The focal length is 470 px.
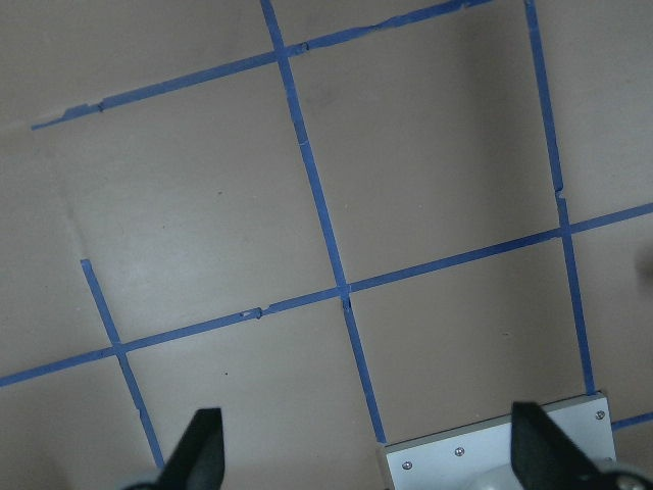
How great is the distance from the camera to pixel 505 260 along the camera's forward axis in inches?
19.61

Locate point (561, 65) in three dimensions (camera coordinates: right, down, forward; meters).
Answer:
(0.226, -0.174, 0.459)

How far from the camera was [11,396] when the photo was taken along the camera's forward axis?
20.24 inches

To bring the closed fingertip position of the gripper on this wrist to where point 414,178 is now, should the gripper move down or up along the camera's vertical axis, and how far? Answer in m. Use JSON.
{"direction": "up", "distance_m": 0.125}

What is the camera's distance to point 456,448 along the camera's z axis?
0.534m

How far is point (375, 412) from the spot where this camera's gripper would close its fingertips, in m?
0.395

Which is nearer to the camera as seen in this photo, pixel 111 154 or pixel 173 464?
pixel 173 464

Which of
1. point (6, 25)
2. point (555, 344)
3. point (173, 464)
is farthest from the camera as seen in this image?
point (555, 344)

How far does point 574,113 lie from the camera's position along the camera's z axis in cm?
46.9

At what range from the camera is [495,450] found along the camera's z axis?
53.5cm

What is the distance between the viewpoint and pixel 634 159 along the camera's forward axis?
48.0 cm

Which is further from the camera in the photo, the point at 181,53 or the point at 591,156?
the point at 591,156

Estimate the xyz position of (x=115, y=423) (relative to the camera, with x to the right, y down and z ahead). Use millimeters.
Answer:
(-235, 197, 524)

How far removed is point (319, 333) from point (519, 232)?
235 millimetres

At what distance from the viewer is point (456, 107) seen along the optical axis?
46.4 cm

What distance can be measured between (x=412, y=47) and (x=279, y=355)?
0.341 meters

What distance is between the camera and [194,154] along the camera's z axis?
1.530 ft

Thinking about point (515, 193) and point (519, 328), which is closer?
point (515, 193)

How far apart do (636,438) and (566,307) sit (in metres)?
0.190

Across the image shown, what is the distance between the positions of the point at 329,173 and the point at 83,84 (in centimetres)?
24.8

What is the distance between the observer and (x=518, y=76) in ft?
1.508

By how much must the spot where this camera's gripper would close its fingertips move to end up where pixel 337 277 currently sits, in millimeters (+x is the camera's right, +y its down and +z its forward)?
(-3, -24, 336)

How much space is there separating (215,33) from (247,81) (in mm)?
51

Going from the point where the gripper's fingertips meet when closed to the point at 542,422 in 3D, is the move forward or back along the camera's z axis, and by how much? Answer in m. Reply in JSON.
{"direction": "back", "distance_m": 0.031}

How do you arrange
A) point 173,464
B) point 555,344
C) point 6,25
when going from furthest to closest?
point 555,344, point 6,25, point 173,464

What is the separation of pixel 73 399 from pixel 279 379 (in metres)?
0.225

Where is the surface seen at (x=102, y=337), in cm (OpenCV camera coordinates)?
(-24.0, 9.8, 50.3)
